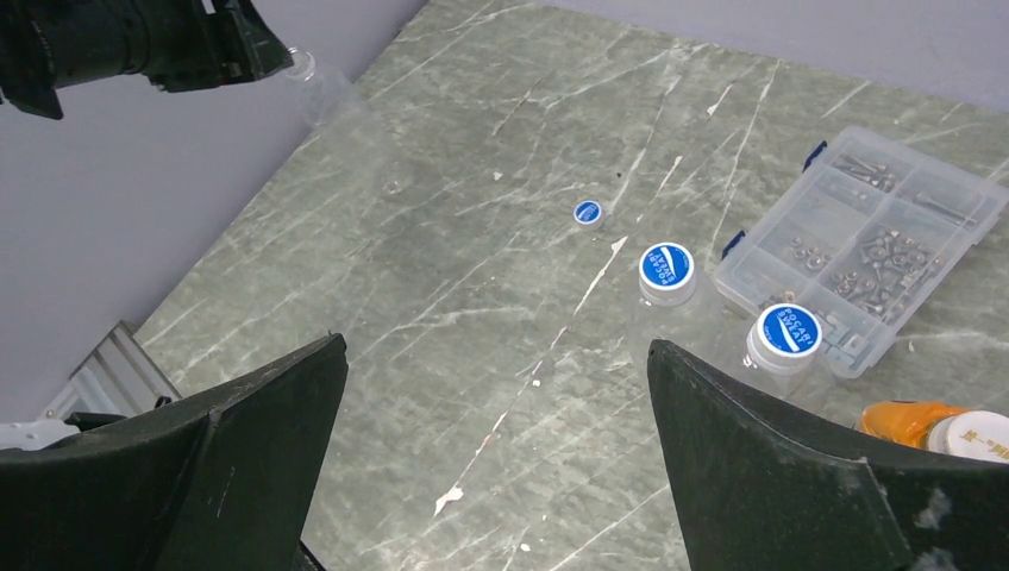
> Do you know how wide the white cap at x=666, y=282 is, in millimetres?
29
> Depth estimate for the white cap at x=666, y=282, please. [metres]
0.279
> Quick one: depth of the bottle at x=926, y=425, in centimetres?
23.3
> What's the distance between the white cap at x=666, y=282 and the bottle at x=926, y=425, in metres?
0.132
